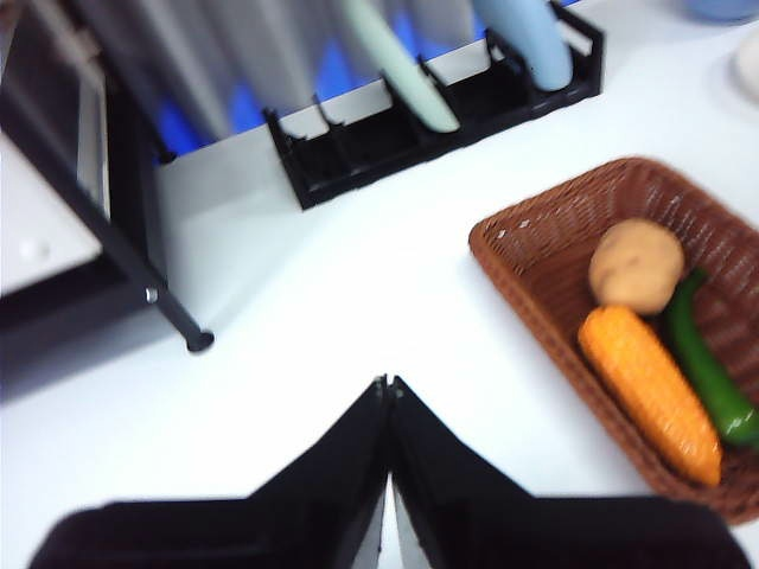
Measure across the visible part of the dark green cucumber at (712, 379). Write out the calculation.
Real size ≈ 13.0 cm
Endpoints: (677, 288), (738, 446)
Size in the image = √((738 − 677)² + (446 − 288)²) = 169 px
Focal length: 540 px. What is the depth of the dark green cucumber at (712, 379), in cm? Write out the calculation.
Distance from the camera = focal length × real size / size in the image = 540 × 13.0 / 169 = 41.5 cm
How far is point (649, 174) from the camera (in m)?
0.488
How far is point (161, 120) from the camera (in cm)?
75.1
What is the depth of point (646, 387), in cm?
36.3
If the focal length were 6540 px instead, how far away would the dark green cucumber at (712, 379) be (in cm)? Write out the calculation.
Distance from the camera = focal length × real size / size in the image = 6540 × 13.0 / 169 = 503.1 cm
